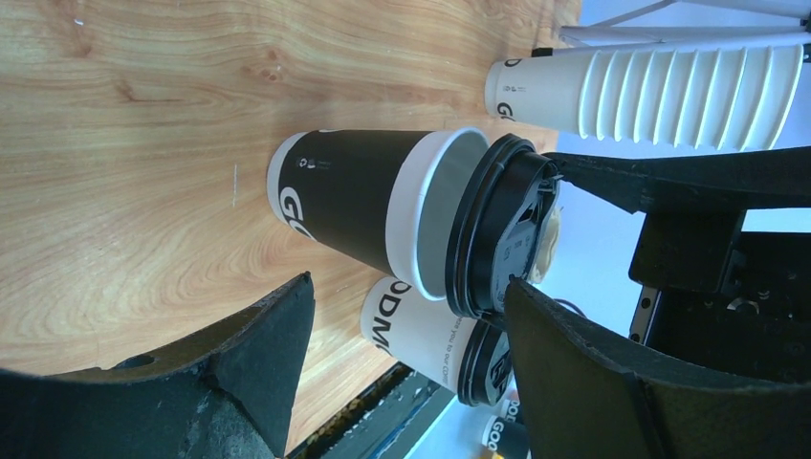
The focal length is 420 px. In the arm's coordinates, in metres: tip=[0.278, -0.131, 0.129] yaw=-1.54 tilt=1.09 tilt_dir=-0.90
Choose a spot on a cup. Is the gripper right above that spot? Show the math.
Cup: pixel (454, 348)
Going straight down, the gripper lands at: (208, 220)
Error right in the image ≈ 0.118 m
Error up in the image ≈ -0.110 m
Image right, in the arm's axes = (cos(yaw), sin(yaw)) = (cos(-1.54), sin(-1.54)) = (0.031, -1.000)
Image up, in the arm's axes = (-sin(yaw), cos(yaw)) = (1.000, 0.031)
Move = error right × image right + error up × image up = 0.118 × (0.031, -1.000) + (-0.110) × (1.000, 0.031) = (-0.106, -0.121) m
Goal = tip + move = (0.278, -0.131) + (-0.106, -0.121) = (0.172, -0.252) m
Length of the move = √((-0.106)² + (-0.121)²) = 0.161 m
Lined up (within 0.02 m)? 0.161 ≥ 0.02, so no
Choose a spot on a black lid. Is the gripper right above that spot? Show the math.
Black lid: pixel (485, 372)
Going straight down, the gripper lands at: (208, 220)
Error right in the image ≈ 0.118 m
Error up in the image ≈ -0.121 m
Image right, in the arm's axes = (cos(yaw), sin(yaw)) = (cos(-1.54), sin(-1.54)) = (0.031, -1.000)
Image up, in the arm's axes = (-sin(yaw), cos(yaw)) = (1.000, 0.031)
Move = error right × image right + error up × image up = 0.118 × (0.031, -1.000) + (-0.121) × (1.000, 0.031) = (-0.117, -0.122) m
Goal = tip + move = (0.278, -0.131) + (-0.117, -0.122) = (0.161, -0.253) m
Length of the move = √((-0.117)² + (-0.122)²) = 0.169 m
Lined up (within 0.02 m)? 0.169 ≥ 0.02, so no
